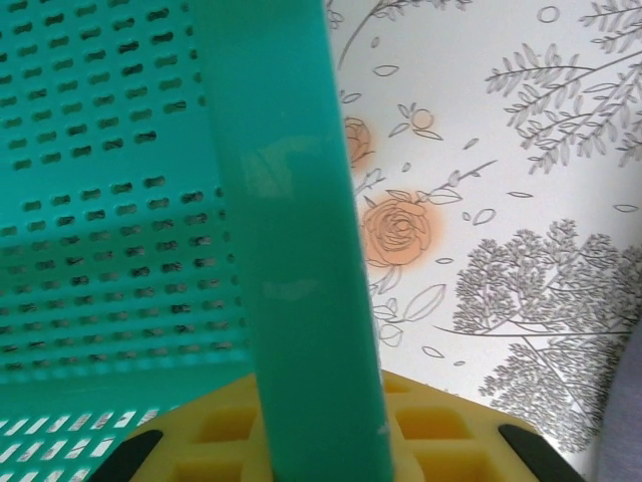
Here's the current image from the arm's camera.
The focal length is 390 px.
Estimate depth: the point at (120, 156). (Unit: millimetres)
approximately 159 millimetres

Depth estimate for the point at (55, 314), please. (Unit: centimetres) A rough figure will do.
approximately 17 centimetres

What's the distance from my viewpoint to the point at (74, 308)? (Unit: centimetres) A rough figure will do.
approximately 17 centimetres

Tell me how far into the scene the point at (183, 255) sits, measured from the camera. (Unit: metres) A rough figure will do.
approximately 0.16 metres

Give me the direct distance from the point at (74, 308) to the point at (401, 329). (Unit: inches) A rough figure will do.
approximately 6 inches

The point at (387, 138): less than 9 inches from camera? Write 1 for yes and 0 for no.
1

